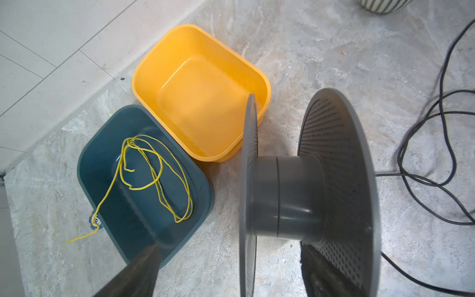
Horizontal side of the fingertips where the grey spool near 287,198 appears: right
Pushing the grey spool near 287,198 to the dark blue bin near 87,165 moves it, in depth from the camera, farther
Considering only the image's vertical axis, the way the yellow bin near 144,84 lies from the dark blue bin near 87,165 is up.
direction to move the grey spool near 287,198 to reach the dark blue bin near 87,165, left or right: left
